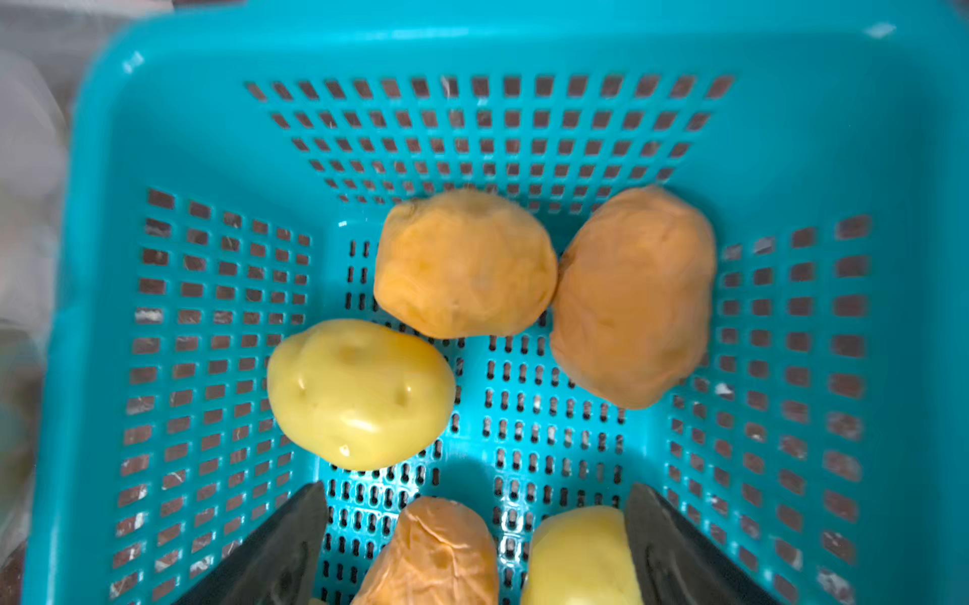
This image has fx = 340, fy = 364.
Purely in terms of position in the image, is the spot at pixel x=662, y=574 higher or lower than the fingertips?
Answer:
lower
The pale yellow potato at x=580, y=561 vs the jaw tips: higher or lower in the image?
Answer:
lower
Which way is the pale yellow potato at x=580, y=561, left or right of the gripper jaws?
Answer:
right
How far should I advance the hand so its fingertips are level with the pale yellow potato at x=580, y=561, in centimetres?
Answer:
2.1
